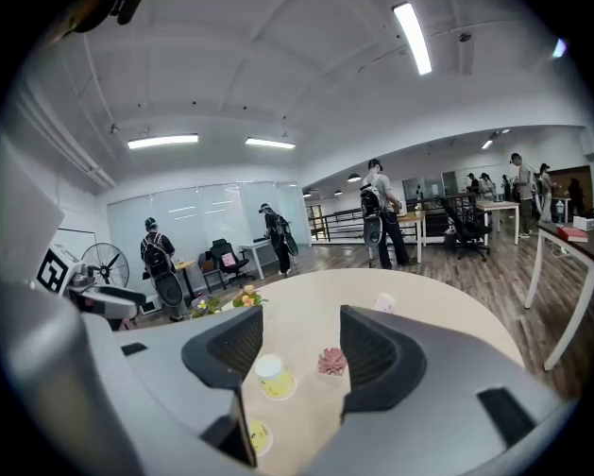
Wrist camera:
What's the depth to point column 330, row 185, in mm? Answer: Approx. 5080 mm.
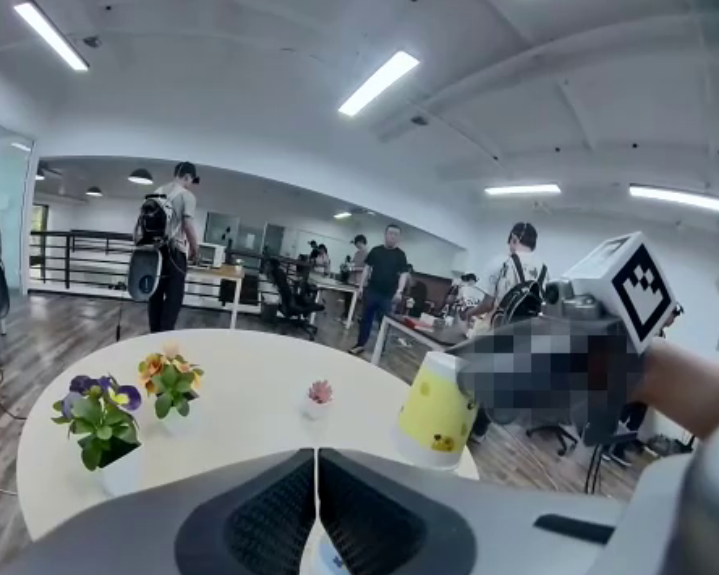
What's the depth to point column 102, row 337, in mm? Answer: Approx. 1491 mm.
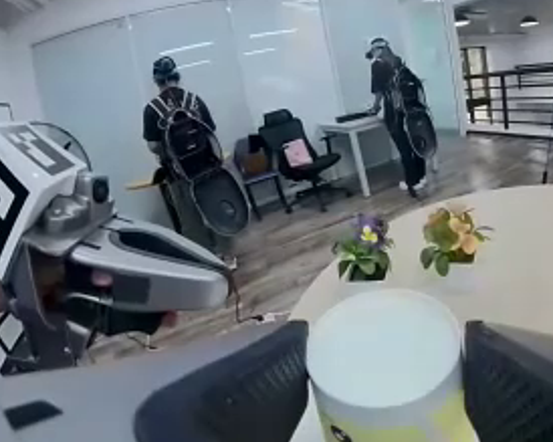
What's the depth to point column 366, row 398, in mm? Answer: Approx. 82 mm.
